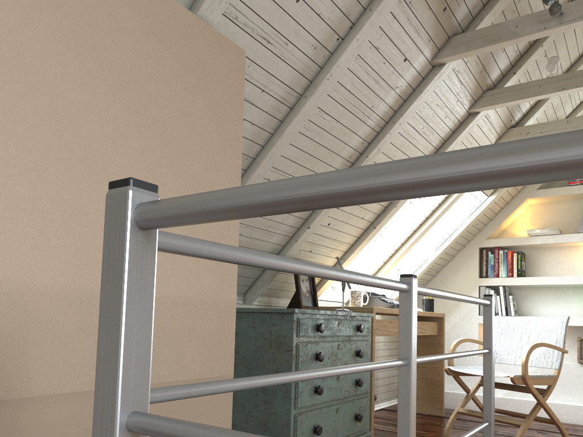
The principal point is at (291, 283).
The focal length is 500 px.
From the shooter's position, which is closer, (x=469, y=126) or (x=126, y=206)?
(x=126, y=206)

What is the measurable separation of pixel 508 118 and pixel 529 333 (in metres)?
1.36

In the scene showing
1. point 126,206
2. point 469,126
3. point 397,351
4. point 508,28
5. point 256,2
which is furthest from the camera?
point 397,351

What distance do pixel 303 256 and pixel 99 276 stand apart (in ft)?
5.96

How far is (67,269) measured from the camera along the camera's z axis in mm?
1055

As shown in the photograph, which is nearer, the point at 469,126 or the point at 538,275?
the point at 469,126

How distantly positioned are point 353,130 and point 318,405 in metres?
1.28

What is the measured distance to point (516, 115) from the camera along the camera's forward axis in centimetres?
309

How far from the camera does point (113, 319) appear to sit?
0.41 m

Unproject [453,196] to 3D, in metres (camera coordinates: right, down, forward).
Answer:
(1.09, -0.59, 3.38)

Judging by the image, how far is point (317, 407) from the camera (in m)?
2.34

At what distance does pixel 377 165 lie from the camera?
0.29 meters

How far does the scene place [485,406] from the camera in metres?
1.76

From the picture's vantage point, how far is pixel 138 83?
1214 mm

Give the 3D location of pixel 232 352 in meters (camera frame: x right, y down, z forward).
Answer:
(-0.18, 0.20, 1.48)

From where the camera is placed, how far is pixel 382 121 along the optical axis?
2.34 metres

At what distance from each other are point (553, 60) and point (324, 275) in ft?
7.82

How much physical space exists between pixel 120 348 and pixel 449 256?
4.22 m

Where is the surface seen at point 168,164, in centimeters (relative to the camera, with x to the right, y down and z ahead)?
(-32, -31, 129)

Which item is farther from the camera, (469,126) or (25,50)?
(469,126)

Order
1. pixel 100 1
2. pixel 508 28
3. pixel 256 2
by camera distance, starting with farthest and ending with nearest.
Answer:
1. pixel 508 28
2. pixel 256 2
3. pixel 100 1

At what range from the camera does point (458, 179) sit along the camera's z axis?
26 cm

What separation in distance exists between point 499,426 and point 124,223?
3.73 m
